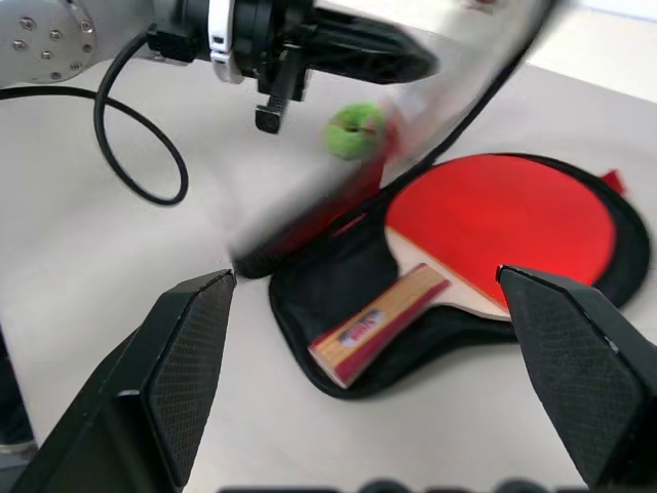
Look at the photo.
- distance camera the surface at <348, 406>
- 23.5 cm
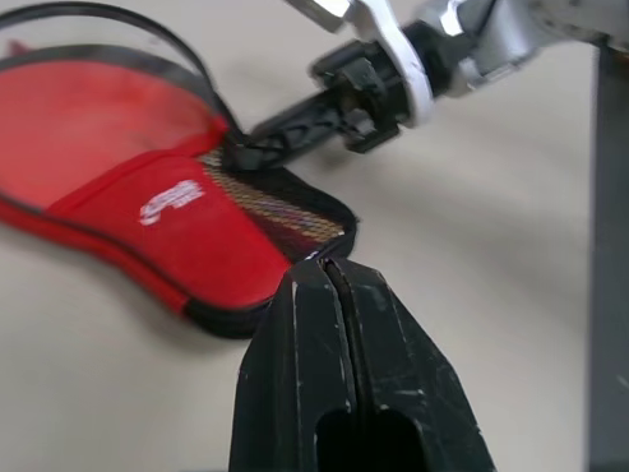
- distance camera the surface at <88, 244>
- 23.3 cm
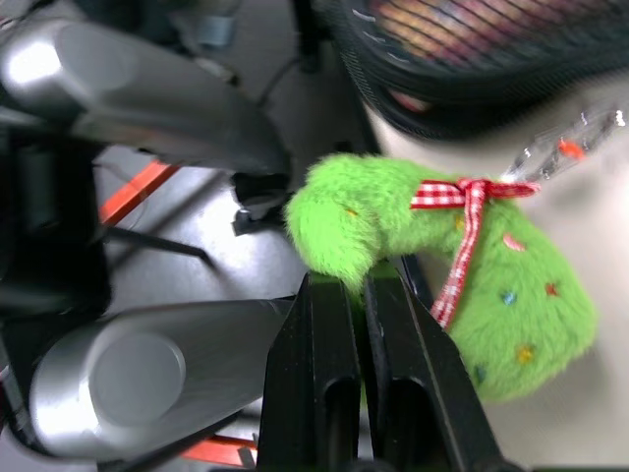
- distance camera the surface at <409, 49>
- 13.9 cm
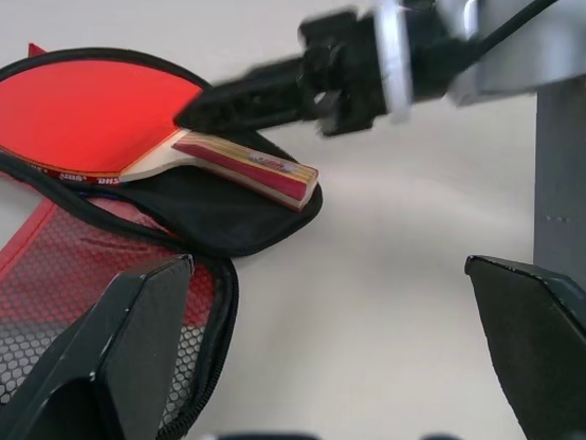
- distance camera the surface at <289, 152>
- 32.0 cm
